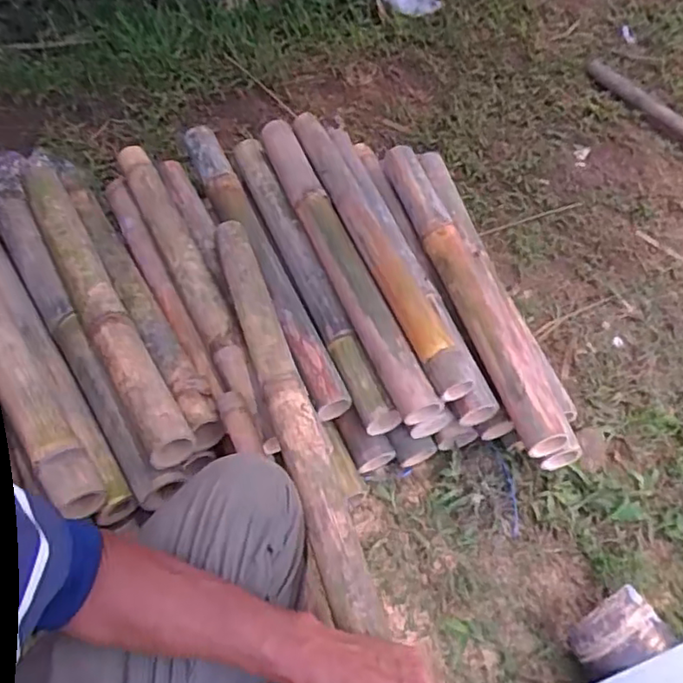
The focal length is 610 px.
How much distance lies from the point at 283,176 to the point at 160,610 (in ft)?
2.44

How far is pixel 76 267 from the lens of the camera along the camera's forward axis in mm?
875

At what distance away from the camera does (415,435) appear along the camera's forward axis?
87.4cm

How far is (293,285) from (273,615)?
0.58 m

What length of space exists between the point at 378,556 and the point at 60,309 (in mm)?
575

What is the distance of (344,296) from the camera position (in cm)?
91.2

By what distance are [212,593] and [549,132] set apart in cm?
128.3

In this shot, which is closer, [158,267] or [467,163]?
[158,267]

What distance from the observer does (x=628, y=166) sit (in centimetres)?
135.6

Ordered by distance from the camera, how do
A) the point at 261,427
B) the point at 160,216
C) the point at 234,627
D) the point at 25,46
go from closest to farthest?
1. the point at 234,627
2. the point at 261,427
3. the point at 160,216
4. the point at 25,46

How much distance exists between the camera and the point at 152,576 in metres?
0.48

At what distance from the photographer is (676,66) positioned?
64.54 inches

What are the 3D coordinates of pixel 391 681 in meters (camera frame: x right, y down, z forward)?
(0.038, 0.263, 0.473)

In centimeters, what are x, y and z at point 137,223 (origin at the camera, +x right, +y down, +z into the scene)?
(-32.6, -18.9, 98.0)

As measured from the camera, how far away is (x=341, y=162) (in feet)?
3.38

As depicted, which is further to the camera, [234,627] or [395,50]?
[395,50]

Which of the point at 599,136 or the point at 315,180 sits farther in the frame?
the point at 599,136

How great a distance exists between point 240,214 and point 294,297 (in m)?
0.19

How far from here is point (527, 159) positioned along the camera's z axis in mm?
1345

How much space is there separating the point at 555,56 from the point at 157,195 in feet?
3.96

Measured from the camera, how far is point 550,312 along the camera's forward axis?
3.566ft

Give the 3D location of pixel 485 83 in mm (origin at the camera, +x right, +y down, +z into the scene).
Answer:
(351, -627, 1490)

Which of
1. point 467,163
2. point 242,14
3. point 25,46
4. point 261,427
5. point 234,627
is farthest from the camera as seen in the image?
point 242,14
